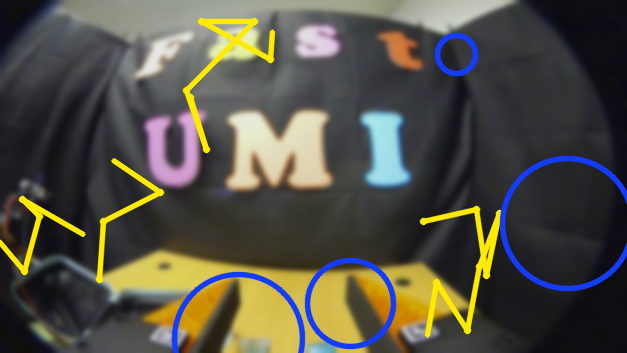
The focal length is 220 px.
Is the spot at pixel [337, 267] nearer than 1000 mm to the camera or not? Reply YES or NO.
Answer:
YES
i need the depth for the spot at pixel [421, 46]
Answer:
The spot at pixel [421, 46] sits about 878 mm away.
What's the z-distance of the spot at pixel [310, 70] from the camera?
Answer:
Looks like 810 mm.
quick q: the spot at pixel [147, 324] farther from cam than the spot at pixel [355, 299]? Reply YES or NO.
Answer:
NO
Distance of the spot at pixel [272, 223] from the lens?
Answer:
The spot at pixel [272, 223] sits about 727 mm away.
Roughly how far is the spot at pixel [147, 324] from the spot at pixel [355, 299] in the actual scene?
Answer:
The distance is about 126 mm.
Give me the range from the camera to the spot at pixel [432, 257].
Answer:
The camera is 755 mm from the spot at pixel [432, 257].
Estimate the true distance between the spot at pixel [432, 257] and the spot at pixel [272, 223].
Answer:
It's about 675 mm.
